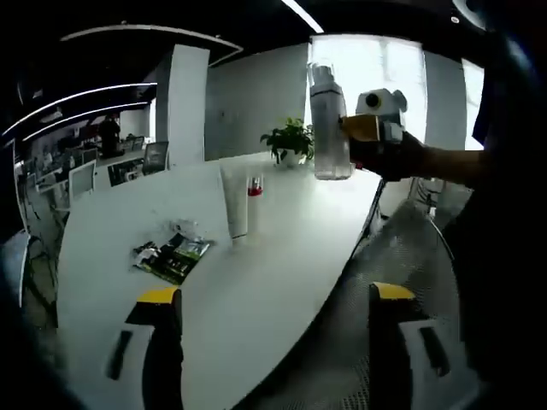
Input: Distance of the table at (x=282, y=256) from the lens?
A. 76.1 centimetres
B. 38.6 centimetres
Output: B.
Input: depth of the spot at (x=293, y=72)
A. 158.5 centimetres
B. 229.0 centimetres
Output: B.
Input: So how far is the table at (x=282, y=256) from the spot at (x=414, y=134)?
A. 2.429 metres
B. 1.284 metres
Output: A.
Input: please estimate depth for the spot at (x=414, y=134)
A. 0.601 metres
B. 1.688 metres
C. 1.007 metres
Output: B.
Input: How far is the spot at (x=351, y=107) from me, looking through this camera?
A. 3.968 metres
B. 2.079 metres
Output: B.
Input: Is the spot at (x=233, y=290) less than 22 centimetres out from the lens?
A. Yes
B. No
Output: B.
